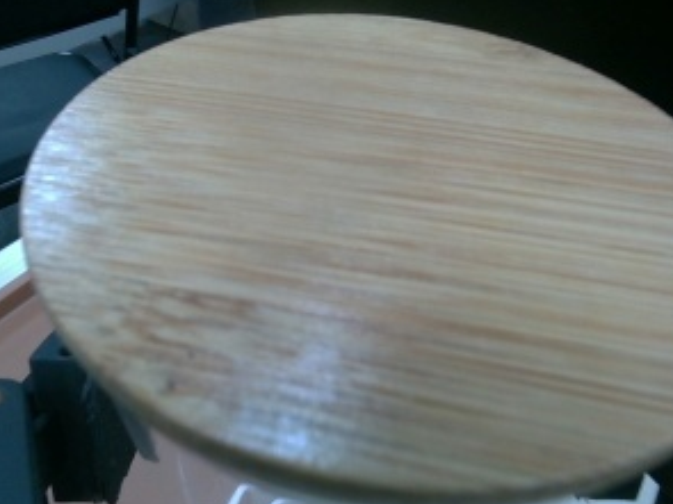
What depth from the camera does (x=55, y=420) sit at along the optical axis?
0.238ft

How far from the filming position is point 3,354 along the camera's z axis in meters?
0.21

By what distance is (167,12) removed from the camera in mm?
1921

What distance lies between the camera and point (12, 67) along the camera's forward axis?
3.229 feet

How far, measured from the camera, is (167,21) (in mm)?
1942
